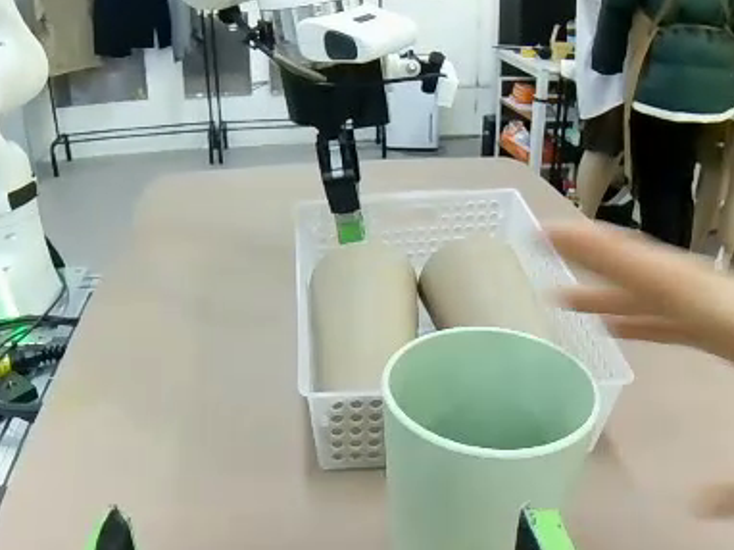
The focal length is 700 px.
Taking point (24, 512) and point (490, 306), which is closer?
point (24, 512)

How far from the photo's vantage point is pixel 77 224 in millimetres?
3076

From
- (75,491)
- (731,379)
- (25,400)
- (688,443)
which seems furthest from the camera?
(25,400)

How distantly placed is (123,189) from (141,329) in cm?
308.7

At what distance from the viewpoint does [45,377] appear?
2.589 feet

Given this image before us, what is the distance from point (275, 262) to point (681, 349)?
415mm

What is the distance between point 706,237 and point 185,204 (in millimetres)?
2015

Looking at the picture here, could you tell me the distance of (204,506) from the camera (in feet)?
1.36

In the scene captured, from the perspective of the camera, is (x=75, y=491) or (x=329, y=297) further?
(x=329, y=297)

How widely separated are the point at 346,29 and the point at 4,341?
1.953 feet

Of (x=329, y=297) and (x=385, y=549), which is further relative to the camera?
(x=329, y=297)

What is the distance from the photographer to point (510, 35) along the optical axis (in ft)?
13.67

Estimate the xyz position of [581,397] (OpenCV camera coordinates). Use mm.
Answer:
(88, 49, 273)

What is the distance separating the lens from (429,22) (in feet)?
13.33

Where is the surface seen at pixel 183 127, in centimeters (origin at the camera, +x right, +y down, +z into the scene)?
(-108.5, -88.9, 402.9)

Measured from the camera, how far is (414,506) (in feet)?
0.86

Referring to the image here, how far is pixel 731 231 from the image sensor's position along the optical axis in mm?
2205

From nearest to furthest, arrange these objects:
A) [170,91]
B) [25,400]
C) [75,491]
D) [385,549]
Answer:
[385,549]
[75,491]
[25,400]
[170,91]

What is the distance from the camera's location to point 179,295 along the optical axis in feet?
2.20

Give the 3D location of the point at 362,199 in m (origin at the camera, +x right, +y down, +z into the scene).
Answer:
(-0.004, -0.069, 0.637)

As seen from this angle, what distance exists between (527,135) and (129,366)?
3054 mm

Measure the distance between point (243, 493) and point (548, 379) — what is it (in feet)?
0.75

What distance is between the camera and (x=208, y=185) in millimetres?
975
